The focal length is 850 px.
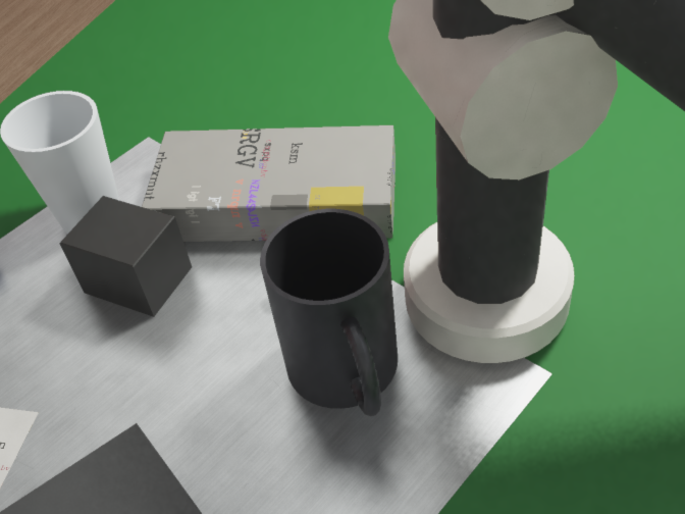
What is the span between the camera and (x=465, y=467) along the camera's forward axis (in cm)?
50.4

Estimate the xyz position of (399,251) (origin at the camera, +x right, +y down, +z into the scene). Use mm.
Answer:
(42, -4, 626)

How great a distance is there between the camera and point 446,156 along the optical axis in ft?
1.543

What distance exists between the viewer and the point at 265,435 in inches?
20.97

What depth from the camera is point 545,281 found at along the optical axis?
1.798 ft

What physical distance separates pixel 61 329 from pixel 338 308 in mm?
240

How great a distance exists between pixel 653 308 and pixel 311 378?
0.237 meters

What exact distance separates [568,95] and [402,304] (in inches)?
8.78

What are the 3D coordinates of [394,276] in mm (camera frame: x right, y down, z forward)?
(38, 14, 610)

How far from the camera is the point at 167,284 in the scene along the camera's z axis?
609mm

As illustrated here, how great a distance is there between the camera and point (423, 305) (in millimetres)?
546

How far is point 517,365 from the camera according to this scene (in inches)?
21.60

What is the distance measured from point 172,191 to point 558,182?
0.294 m

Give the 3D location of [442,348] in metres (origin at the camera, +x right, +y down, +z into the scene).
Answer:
(0.065, 0.059, 0.554)

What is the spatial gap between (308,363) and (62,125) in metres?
0.285

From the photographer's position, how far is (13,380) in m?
0.580

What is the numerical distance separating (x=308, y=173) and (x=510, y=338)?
8.00 inches

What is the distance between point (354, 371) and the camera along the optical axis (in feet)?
1.684
